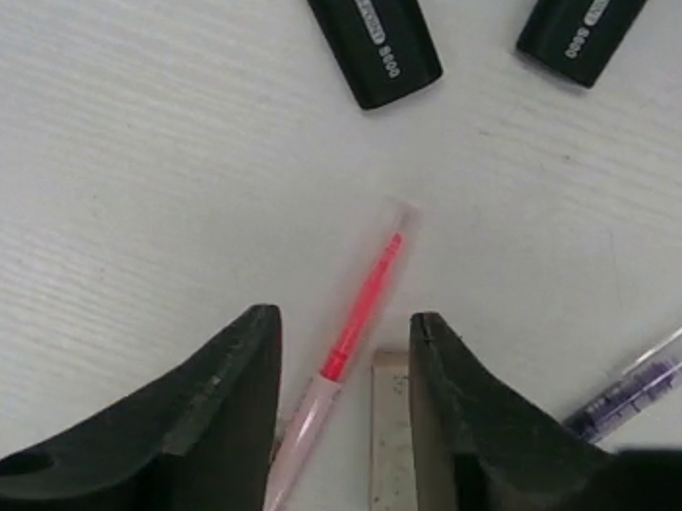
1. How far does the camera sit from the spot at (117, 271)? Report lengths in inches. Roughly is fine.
8 inches
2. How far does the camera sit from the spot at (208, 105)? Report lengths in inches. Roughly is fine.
8 inches
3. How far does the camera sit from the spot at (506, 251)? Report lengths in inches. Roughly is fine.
8 inches
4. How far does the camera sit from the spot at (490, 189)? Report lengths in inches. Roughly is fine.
8 inches
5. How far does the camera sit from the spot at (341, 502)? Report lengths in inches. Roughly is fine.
9 inches
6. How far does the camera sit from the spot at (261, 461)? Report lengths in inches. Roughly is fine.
5 inches
